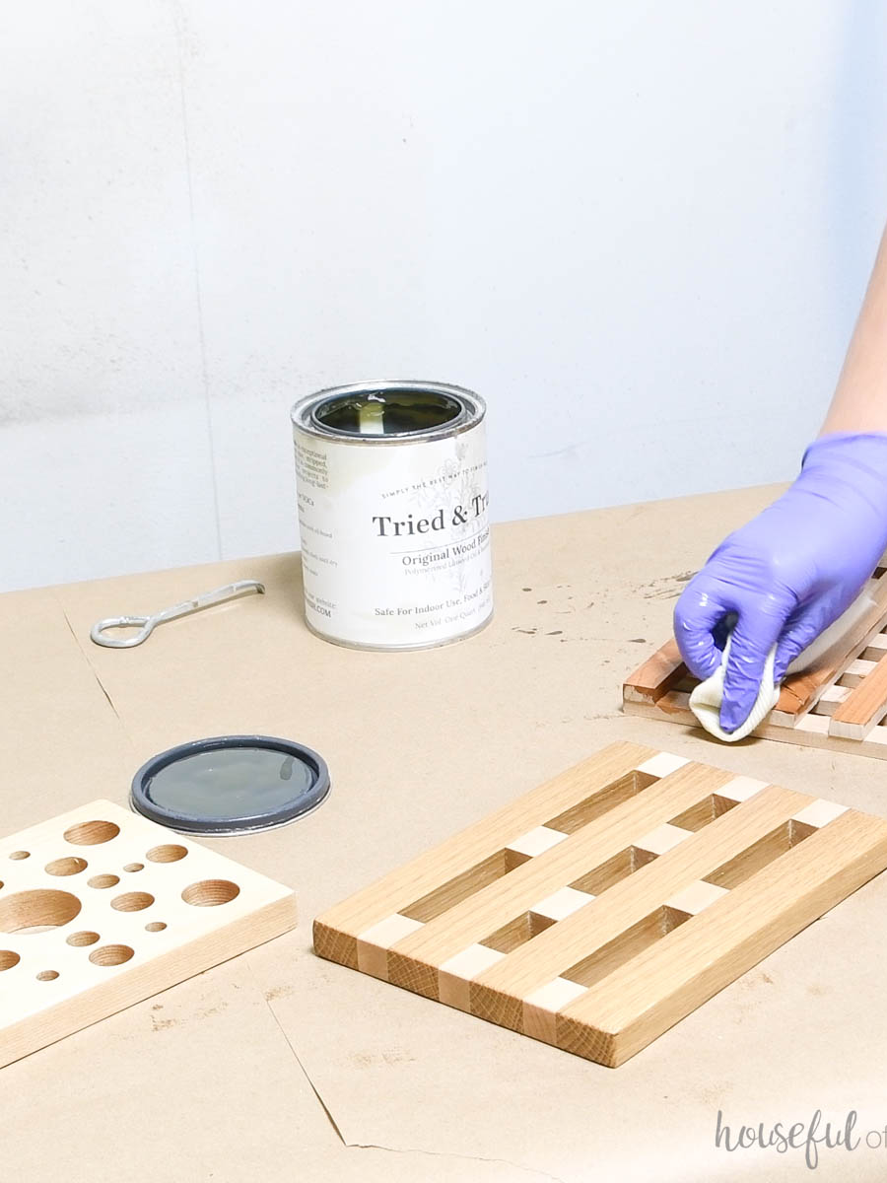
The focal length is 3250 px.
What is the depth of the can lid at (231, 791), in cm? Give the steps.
Edges: (130, 785), (329, 785)
True size: about 10.5 cm
Apparent size = 329 - 130 = 199 px
Distance = focal length * true size / apparent size = 3250 * 10.5 / 199 = 171.5 cm
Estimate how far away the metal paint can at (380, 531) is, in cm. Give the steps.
Edges: (392, 380), (392, 651)
True size: about 15.2 cm
Apparent size = 651 - 380 = 271 px
Distance = focal length * true size / apparent size = 3250 * 15.2 / 271 = 182.3 cm
